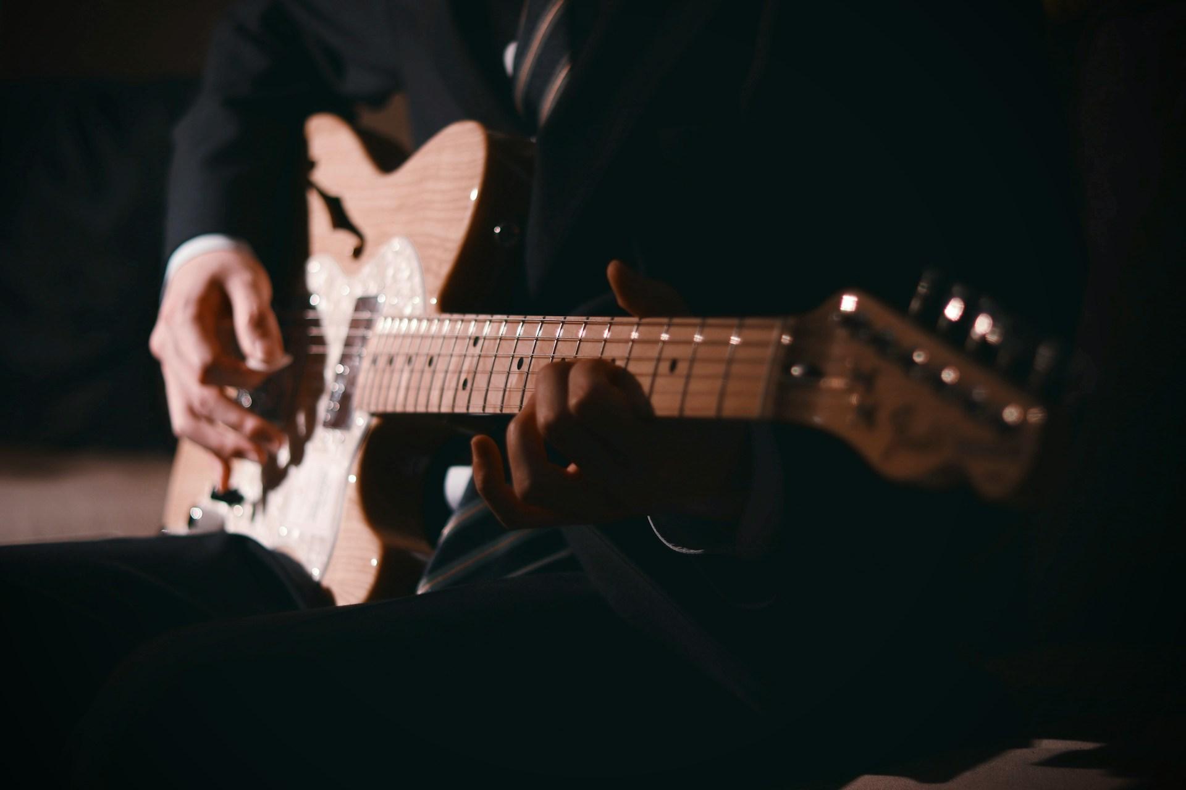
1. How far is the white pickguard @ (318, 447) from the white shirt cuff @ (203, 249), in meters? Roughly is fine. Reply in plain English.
The direct distance between the white pickguard @ (318, 447) and the white shirt cuff @ (203, 249) works out to 0.29 meters.
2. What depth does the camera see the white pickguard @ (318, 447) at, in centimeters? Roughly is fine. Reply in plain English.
Relative to the camera, the white pickguard @ (318, 447) sits at a depth of 94 centimeters.
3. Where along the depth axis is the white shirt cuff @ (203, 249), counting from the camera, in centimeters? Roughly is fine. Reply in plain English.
The distance from the camera to the white shirt cuff @ (203, 249) is 107 centimeters.
